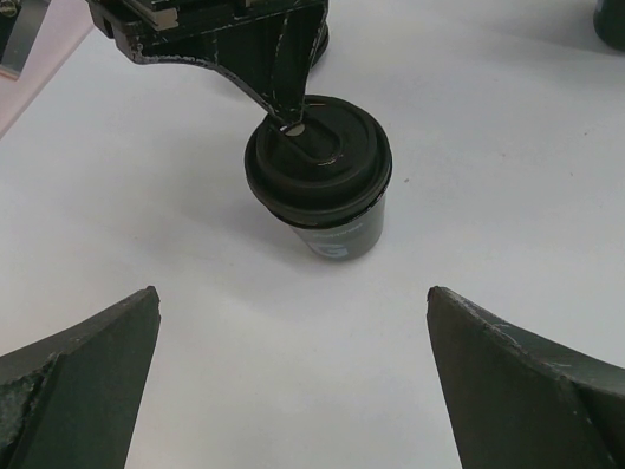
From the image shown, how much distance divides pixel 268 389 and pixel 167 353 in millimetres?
92

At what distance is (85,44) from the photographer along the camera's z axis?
1.851ft

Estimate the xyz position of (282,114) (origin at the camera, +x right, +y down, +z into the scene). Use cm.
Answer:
(-1.6, -6.6, 25.5)

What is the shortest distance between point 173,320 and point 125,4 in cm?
26.1

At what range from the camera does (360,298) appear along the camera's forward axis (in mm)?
354

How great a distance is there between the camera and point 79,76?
0.541m

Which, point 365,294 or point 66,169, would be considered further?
point 66,169

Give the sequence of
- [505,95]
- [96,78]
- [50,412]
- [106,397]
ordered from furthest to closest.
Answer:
[96,78]
[505,95]
[106,397]
[50,412]

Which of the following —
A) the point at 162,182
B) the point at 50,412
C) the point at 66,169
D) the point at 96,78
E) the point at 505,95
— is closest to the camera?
the point at 50,412

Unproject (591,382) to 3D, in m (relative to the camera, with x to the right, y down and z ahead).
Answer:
(0.046, 0.024, 0.077)

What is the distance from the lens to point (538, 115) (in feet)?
1.276

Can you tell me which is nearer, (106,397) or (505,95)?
(106,397)

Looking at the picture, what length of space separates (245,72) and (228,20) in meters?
0.034

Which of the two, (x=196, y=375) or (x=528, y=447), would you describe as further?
(x=196, y=375)

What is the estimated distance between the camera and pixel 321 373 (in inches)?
13.22

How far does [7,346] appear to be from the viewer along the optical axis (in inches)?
15.84

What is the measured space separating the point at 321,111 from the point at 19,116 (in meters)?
0.436

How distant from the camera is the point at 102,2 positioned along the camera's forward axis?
187 millimetres

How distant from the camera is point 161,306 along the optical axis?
38.7 centimetres

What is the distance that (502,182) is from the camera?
0.370 metres

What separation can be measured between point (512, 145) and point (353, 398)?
0.780 ft

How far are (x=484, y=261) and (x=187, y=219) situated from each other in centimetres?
25.6

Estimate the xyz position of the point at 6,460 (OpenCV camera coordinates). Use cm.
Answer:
(-4.8, 3.6, 7.0)
